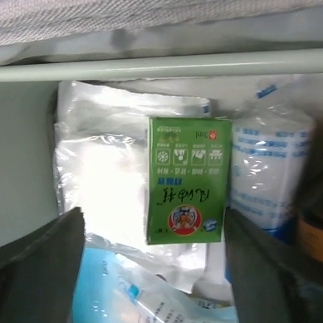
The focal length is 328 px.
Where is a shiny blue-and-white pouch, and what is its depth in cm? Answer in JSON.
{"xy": [151, 321], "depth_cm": 18.4}
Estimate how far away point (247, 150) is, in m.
0.127
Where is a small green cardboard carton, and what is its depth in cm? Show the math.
Location: (188, 168)
Edge pixels: (187, 243), (190, 118)
Size in pixels = sqrt((190 - 187)^2 + (243 - 118)^2) = 125 px
True size ≈ 5.6 cm
Distance from the camera = focal length * true size / size in pixels = 328 * 5.6 / 125 = 14.7 cm
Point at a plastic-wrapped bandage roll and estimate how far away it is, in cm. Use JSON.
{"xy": [271, 164], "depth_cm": 12.6}
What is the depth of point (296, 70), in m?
0.076
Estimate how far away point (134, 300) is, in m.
0.189
